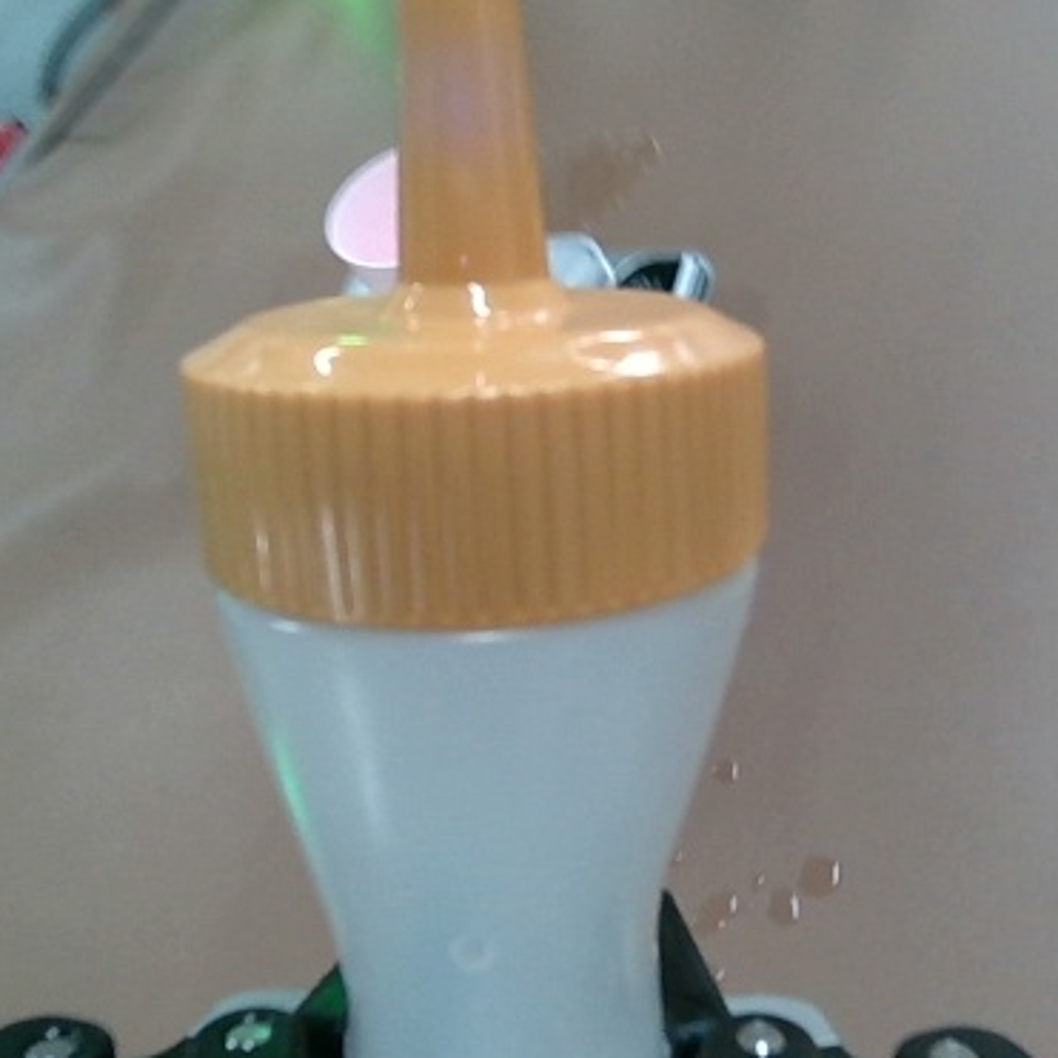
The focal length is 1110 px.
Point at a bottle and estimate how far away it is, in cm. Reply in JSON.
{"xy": [483, 477], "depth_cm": 7.9}
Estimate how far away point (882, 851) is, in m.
0.40
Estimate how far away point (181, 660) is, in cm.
54.1
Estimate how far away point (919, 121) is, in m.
0.58
